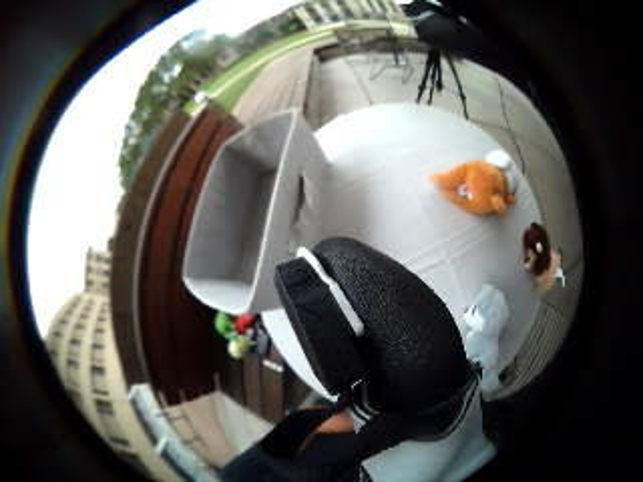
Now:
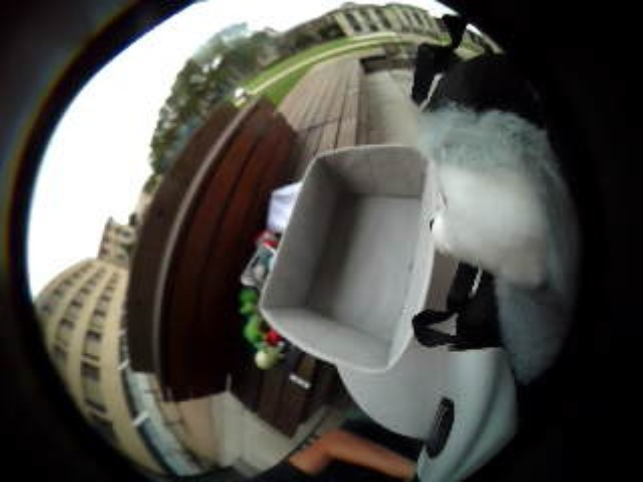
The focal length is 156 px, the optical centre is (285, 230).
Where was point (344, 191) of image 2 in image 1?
[267, 174]
